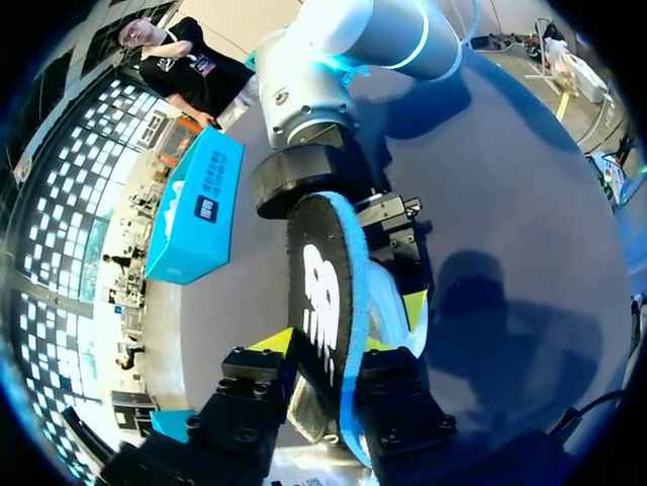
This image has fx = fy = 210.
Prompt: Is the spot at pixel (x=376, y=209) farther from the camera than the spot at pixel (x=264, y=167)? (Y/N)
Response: Y

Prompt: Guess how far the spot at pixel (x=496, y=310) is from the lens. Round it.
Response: approximately 14 centimeters

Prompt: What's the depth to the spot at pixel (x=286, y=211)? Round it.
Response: approximately 14 centimeters

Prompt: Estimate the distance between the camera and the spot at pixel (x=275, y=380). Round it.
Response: approximately 7 centimeters

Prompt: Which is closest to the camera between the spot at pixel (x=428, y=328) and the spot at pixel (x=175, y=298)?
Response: the spot at pixel (x=428, y=328)

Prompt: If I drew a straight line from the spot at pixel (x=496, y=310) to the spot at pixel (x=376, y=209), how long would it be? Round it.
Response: approximately 15 centimeters

